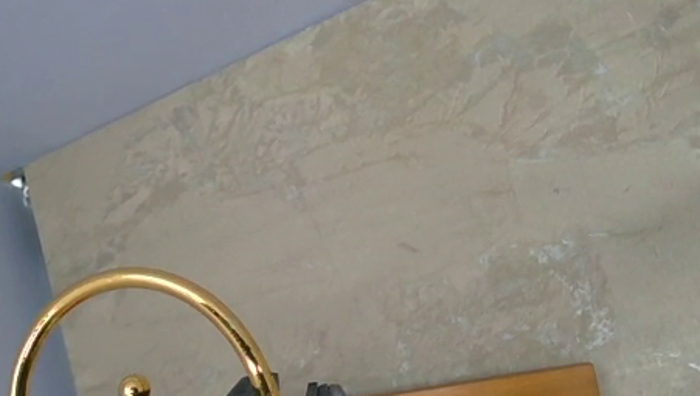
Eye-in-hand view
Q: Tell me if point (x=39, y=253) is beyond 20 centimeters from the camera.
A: Yes.
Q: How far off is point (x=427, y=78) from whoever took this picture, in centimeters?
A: 47.7 centimeters.
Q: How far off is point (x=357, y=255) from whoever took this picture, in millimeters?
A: 460 millimeters.
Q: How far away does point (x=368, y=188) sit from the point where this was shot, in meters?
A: 0.469 meters.
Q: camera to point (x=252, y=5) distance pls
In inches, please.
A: 18.4 inches.
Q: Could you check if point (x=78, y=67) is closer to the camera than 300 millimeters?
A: No.
